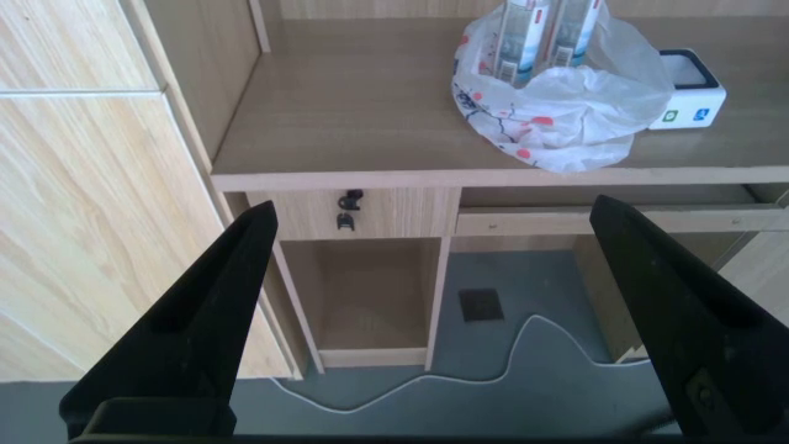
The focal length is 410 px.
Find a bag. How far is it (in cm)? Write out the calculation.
Location: (562, 122)
Endpoints: (453, 89), (673, 87)
Apparent size = √((673 − 453)² + (89 − 87)²) = 220 px
Actual size ≈ 27.1 cm
Depth = focal length × actual size / apparent size = 410 × 27.1 / 220 = 50.5 cm
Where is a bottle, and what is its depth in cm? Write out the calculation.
Location: (522, 59)
Endpoints: (498, 35), (539, 45)
Apparent size = √((539 − 498)² + (45 − 35)²) = 42 px
Actual size ≈ 5.4 cm
Depth = focal length × actual size / apparent size = 410 × 5.4 / 42 = 52.7 cm
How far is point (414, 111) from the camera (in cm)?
58.4
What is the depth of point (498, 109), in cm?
49.9
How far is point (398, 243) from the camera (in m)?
1.116
